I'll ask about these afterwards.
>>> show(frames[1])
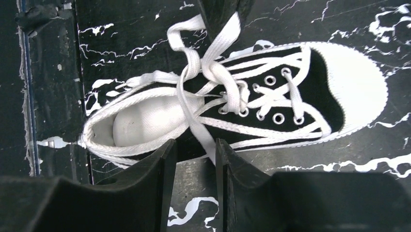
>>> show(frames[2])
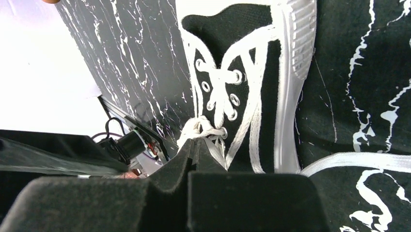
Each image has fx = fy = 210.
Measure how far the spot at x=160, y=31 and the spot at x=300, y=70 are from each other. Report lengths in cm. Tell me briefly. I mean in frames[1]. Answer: 15.2 centimeters or so.
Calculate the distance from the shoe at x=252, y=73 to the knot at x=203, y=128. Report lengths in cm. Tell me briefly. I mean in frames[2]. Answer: Approximately 5.8 centimeters.
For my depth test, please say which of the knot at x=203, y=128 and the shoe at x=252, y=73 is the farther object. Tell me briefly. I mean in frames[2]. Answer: Farther: the knot
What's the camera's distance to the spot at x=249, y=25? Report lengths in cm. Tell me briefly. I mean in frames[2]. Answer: About 10.3 centimeters from the camera.
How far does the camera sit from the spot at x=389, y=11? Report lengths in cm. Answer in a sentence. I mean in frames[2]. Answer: That's 9.5 centimeters.
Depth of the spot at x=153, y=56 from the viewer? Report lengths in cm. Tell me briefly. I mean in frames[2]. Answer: Looks like 28.7 centimeters.
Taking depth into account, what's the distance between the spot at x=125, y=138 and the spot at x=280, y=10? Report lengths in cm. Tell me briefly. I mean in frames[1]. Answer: Approximately 19.8 centimeters.
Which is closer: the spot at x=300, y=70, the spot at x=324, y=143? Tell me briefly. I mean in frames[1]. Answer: Should be the spot at x=300, y=70.
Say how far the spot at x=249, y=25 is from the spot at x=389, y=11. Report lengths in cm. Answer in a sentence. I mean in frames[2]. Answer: It's about 6.3 centimeters.
